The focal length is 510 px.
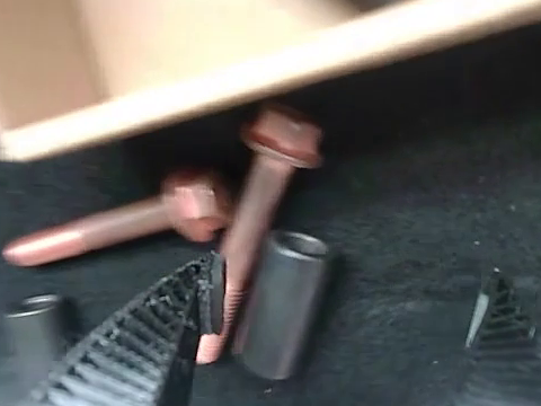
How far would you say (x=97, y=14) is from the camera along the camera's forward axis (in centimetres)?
14.2

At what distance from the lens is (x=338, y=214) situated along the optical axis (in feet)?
0.444

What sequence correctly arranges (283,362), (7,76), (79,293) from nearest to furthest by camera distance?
(7,76), (283,362), (79,293)

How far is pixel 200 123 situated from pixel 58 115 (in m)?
0.037

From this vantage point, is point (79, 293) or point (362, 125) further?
point (79, 293)

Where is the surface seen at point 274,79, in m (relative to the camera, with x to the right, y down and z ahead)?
(0.001, -0.022, 0.090)

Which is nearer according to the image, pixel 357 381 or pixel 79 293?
pixel 357 381

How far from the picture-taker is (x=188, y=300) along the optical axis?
0.371 ft

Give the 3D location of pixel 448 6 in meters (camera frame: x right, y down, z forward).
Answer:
(0.027, -0.030, 0.079)

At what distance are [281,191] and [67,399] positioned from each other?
0.225 feet

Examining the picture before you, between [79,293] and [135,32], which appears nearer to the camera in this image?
[135,32]

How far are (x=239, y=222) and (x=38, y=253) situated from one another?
0.228 feet

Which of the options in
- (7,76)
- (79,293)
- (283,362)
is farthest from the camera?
(79,293)

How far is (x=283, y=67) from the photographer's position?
0.291ft

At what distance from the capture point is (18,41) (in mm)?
117

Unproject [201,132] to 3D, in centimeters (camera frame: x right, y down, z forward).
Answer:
(-2.0, -2.0, 14.3)

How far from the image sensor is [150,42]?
14.0 cm

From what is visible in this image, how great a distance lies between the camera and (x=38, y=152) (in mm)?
110

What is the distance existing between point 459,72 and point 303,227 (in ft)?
0.179

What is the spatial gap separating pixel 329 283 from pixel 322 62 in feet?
0.230

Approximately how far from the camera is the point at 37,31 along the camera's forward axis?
123 millimetres

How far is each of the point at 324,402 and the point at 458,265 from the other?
55mm

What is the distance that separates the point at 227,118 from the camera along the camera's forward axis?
5.51 inches
